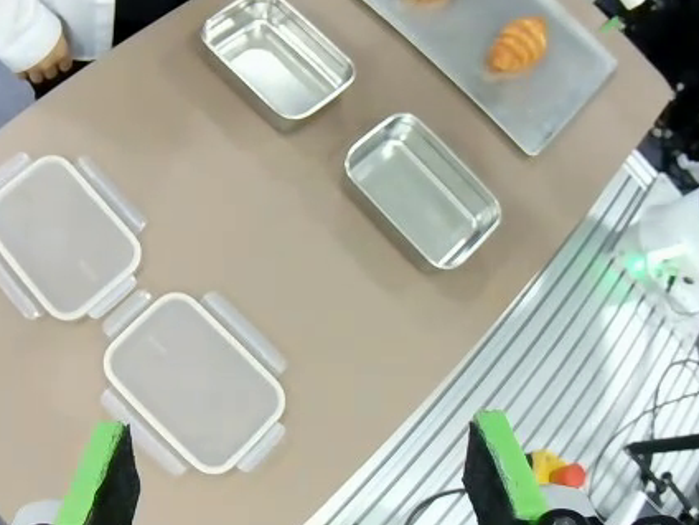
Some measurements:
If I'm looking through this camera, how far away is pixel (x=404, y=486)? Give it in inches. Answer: Close to 31.0 in.
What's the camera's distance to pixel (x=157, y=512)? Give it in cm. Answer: Estimated at 57.8 cm.
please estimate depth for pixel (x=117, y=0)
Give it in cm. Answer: About 72.3 cm from the camera.
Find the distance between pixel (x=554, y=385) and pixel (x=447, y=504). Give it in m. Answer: Estimated: 0.255 m.
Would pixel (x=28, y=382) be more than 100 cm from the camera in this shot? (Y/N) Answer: N
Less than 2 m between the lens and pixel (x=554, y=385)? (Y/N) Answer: Y
